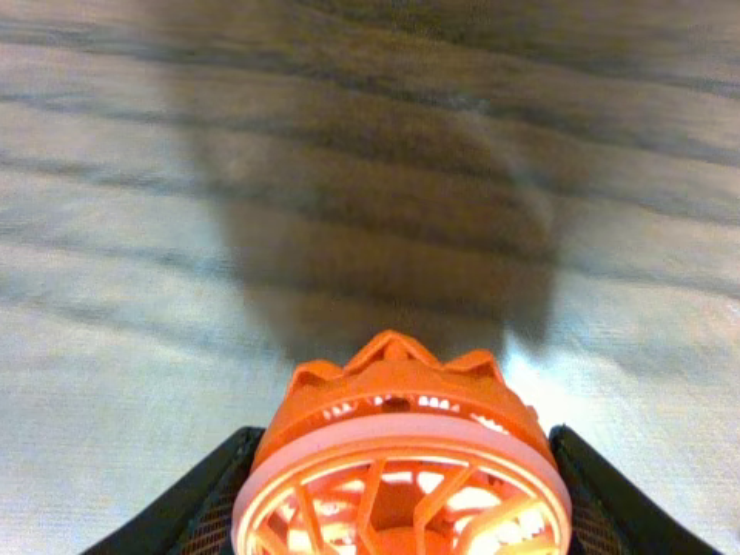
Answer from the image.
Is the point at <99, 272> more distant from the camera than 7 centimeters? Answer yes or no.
yes
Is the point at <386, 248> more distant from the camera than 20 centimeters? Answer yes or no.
no
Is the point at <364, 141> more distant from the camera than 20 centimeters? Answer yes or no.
no
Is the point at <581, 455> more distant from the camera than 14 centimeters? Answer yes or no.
no
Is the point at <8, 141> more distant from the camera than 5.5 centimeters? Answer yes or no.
yes
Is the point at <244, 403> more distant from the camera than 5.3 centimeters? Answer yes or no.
yes
